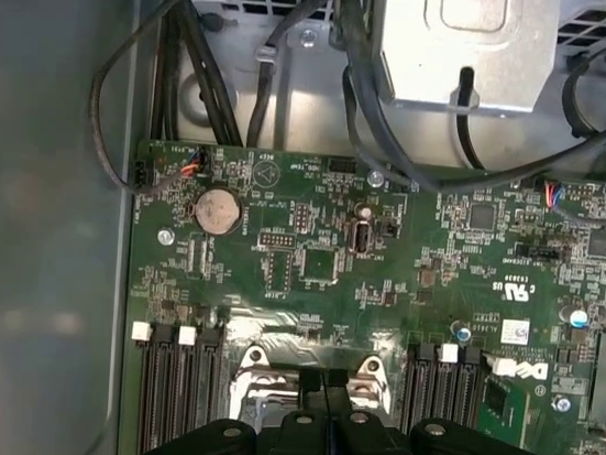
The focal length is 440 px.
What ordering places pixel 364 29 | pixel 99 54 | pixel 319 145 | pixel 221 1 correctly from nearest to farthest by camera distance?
pixel 364 29 < pixel 99 54 < pixel 221 1 < pixel 319 145

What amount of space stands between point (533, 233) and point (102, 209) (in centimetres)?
19.3

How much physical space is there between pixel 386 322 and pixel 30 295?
0.479 feet

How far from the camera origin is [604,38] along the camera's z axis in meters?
0.192

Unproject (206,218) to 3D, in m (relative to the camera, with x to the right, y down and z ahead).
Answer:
(-0.044, -0.004, 0.197)

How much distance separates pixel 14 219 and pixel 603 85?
0.848ft

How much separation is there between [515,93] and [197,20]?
0.482 ft

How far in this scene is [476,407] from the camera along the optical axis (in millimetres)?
204

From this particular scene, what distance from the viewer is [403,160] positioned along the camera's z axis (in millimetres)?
156

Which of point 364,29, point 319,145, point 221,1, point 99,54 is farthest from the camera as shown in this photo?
point 319,145

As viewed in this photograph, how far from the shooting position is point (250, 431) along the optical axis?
0.353ft

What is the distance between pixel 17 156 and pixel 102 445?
14.3cm

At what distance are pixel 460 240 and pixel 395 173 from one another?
4.5 cm

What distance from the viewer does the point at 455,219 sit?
0.204 metres

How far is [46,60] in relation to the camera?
0.419ft

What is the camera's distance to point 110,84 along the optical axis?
0.170m

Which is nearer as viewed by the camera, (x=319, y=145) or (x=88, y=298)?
(x=88, y=298)

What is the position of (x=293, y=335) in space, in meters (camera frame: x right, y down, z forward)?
(-0.005, 0.051, 0.207)

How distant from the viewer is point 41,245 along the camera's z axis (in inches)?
5.33

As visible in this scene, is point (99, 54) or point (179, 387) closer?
point (99, 54)

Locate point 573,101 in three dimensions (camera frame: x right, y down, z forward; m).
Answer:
(0.117, -0.054, 0.187)

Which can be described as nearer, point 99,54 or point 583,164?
point 99,54

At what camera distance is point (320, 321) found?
20.7 centimetres
